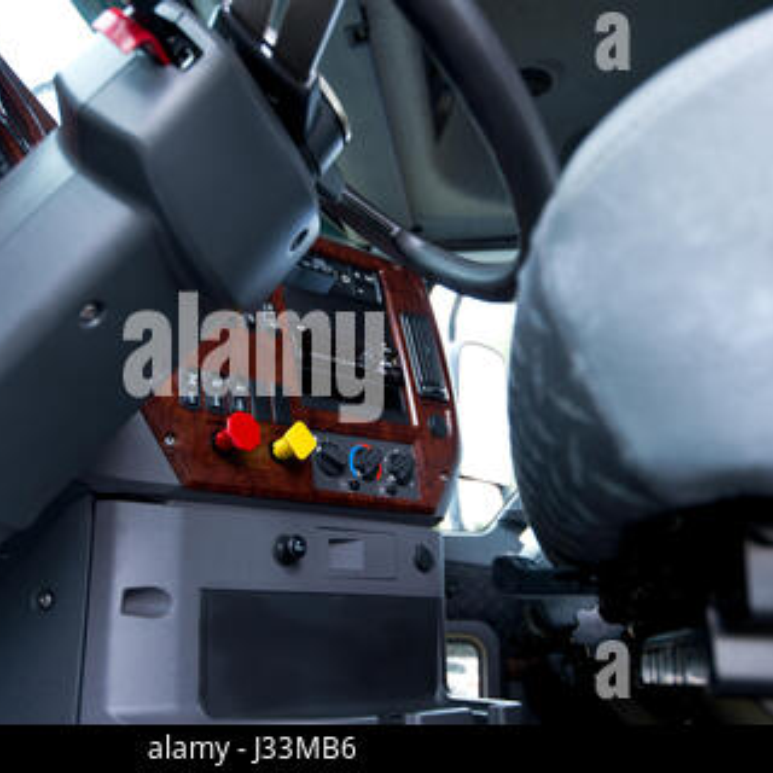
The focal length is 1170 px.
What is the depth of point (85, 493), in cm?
93.4
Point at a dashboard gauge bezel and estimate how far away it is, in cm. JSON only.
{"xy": [8, 134], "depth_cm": 94.9}
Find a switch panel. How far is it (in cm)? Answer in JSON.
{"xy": [365, 467], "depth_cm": 112.8}
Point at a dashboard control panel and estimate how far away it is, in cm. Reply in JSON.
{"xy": [310, 421], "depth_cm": 110.9}
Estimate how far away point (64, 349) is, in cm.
72.0
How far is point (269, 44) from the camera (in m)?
0.697
